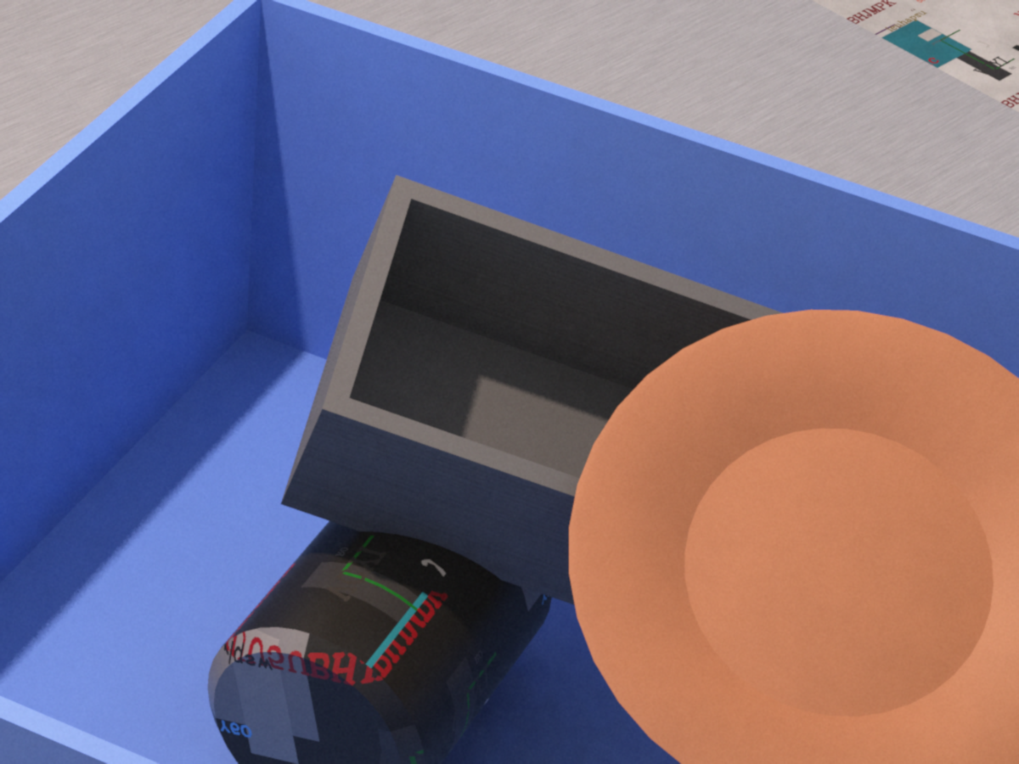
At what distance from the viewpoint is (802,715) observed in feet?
3.23

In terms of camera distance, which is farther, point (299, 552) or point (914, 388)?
point (299, 552)

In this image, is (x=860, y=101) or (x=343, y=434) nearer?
(x=343, y=434)

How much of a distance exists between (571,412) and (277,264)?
7.96 inches

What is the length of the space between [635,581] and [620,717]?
13.6cm

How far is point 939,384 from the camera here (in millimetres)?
1030

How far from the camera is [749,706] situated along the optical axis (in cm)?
98.3

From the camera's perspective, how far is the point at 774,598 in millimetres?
1004

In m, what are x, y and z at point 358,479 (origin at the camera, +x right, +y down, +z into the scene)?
(-0.052, 0.034, 1.035)

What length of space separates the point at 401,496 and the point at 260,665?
0.08 meters

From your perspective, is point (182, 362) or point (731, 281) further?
point (182, 362)

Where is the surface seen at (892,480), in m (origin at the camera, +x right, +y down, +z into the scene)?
(0.132, 0.034, 1.023)

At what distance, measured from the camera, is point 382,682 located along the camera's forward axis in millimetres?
1012

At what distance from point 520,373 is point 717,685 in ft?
0.58

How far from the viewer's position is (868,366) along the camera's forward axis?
3.388ft

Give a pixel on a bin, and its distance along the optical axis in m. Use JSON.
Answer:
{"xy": [486, 373], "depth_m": 1.109}

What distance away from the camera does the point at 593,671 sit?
1139 mm

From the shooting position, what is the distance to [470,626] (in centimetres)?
105.1
